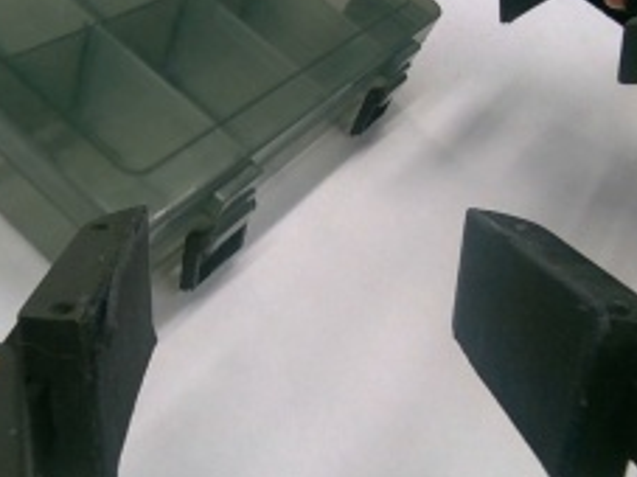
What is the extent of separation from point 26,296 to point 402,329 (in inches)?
5.07

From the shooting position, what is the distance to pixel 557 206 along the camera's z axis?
1.043 ft

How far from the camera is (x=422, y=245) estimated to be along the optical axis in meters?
0.26

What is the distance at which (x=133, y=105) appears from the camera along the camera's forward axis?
0.18 metres

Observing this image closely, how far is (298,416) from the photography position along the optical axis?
0.608 feet

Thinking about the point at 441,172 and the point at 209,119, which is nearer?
the point at 209,119

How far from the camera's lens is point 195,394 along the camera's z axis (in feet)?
0.57

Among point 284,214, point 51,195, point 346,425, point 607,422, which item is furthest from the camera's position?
point 284,214

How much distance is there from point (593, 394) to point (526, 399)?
1.3cm

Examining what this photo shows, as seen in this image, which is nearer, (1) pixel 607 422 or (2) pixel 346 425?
(1) pixel 607 422

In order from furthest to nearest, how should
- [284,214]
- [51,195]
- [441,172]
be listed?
[441,172]
[284,214]
[51,195]

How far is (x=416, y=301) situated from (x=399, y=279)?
0.035 feet

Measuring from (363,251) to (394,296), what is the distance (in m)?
0.02

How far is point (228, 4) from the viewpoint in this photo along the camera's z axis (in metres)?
0.25

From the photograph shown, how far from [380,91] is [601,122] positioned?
20.1 centimetres

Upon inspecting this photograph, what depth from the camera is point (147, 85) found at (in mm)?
181

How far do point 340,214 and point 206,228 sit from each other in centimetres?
8.3

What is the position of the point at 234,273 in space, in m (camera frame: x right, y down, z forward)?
(-0.029, 0.012, 0.204)

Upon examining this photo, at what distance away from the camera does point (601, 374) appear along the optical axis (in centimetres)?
7.6

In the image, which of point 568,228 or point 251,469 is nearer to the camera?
point 251,469

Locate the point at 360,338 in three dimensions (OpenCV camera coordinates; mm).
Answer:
(14, 35, 214)

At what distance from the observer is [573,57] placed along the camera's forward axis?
0.43 meters

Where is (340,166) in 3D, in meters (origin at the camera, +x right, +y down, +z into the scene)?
(0.009, -0.030, 0.260)
